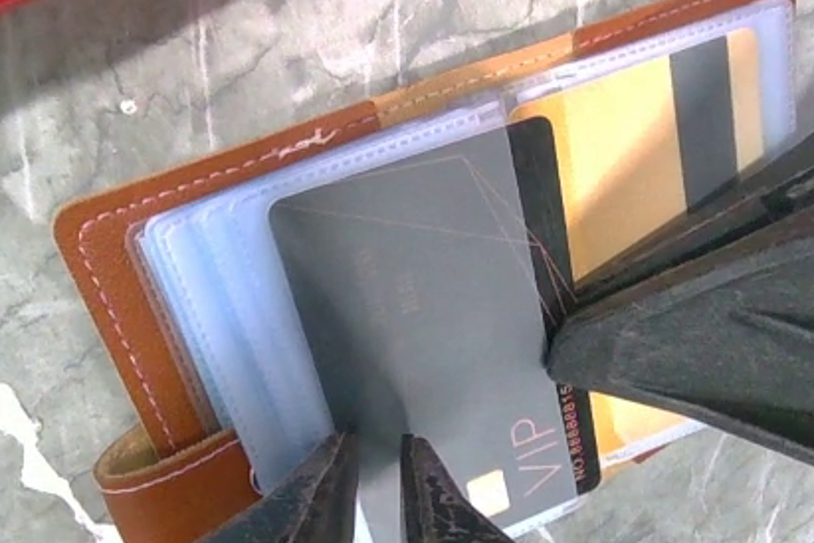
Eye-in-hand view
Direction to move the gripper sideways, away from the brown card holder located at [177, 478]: right.
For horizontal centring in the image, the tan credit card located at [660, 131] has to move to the left.
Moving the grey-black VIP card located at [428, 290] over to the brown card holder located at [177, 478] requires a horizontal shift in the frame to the left.
